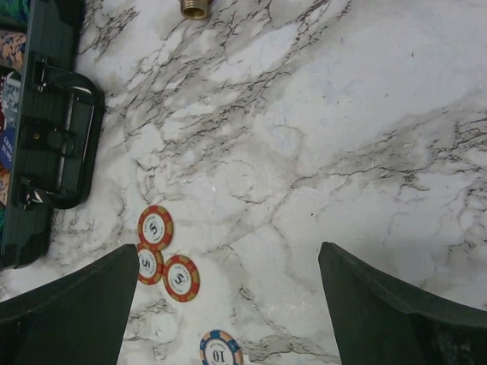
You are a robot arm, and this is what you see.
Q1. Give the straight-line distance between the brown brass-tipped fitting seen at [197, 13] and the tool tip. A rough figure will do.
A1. 20 centimetres.

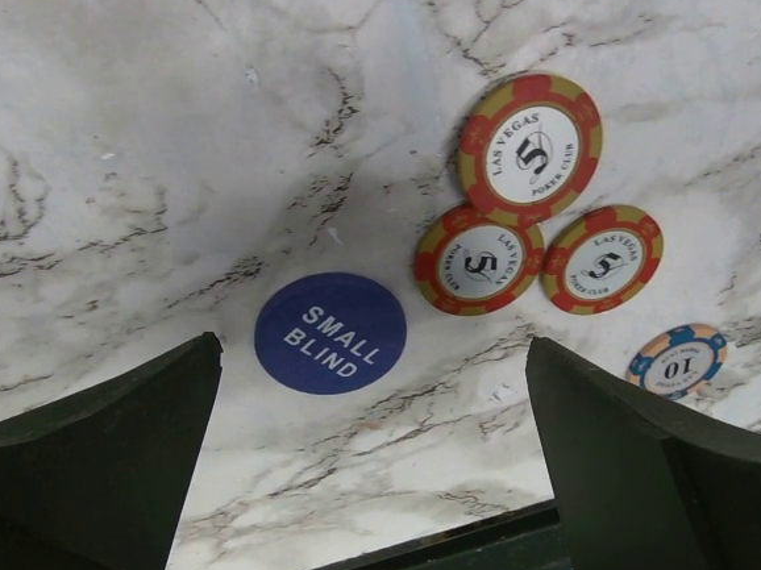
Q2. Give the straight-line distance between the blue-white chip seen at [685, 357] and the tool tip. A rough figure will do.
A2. 13 centimetres.

